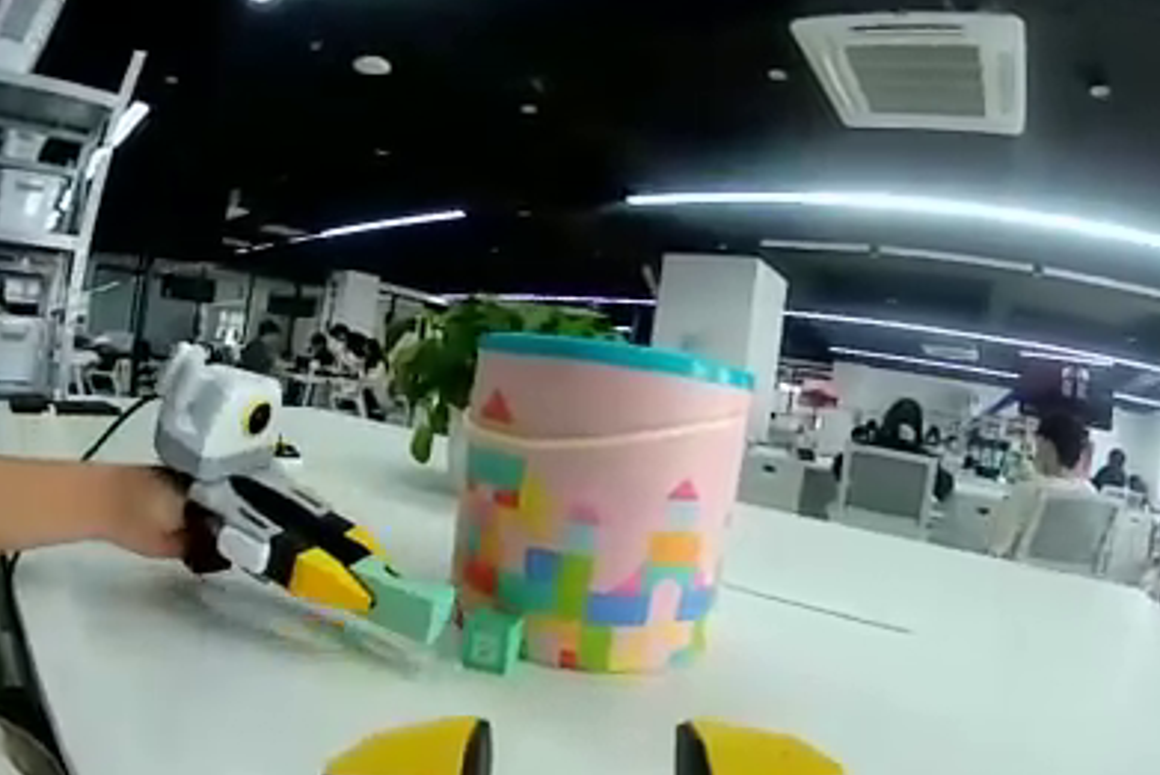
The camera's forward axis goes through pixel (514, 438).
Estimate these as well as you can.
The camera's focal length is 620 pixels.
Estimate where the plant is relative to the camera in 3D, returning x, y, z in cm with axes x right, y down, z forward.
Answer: (-16.9, -12.8, 84.7)
